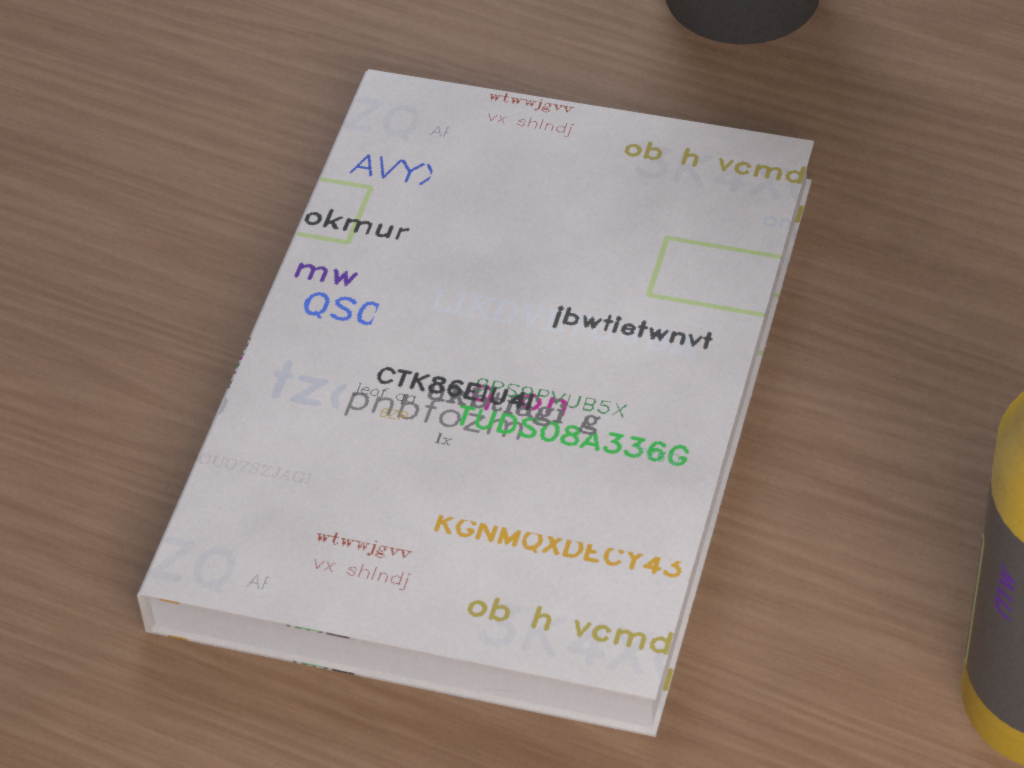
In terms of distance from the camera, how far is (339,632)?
2.565 feet

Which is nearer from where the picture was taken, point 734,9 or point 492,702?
point 492,702

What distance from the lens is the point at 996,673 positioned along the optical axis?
29.42 inches

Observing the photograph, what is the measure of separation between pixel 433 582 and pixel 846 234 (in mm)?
196

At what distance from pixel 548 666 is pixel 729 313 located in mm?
139

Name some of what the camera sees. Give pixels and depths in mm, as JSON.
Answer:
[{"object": "book", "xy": [490, 402], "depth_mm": 833}]

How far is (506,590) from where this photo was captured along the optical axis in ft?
2.588

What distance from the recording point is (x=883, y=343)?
2.844 feet

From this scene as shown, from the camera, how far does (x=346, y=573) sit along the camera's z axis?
0.795 metres

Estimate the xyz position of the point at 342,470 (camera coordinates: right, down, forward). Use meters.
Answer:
(-0.049, 0.025, 0.819)

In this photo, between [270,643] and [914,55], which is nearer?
[270,643]

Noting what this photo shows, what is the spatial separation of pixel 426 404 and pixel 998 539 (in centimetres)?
19.5

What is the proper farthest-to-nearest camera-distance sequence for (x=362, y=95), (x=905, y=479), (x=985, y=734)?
(x=362, y=95) > (x=905, y=479) > (x=985, y=734)

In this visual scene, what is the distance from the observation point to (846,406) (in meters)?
0.851

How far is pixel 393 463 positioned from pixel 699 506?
90mm

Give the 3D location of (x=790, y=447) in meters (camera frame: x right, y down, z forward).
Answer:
(0.083, 0.019, 0.842)

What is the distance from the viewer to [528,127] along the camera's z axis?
0.907 meters

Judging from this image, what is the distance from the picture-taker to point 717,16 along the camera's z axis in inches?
37.26
